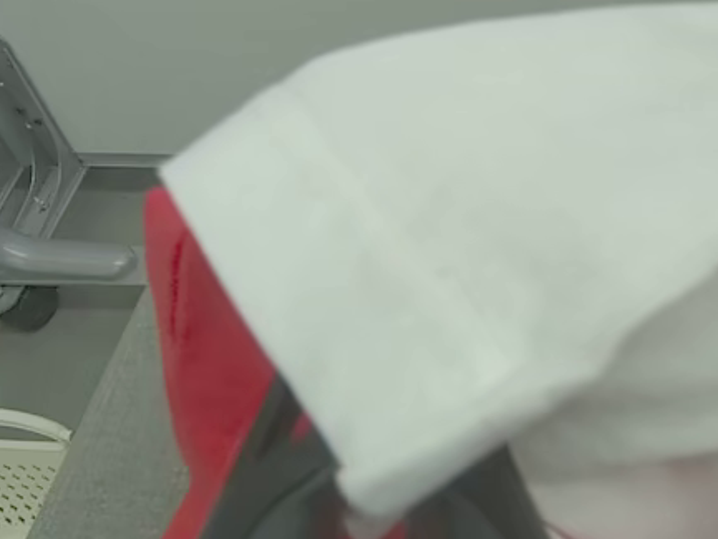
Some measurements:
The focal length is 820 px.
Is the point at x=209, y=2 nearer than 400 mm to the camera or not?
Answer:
nope
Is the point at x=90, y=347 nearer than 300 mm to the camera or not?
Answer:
nope
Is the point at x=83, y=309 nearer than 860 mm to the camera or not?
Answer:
yep
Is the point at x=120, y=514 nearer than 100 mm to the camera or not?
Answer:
nope
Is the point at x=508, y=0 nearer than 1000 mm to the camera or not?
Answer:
yep
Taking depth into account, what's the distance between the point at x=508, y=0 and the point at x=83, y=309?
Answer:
412 mm
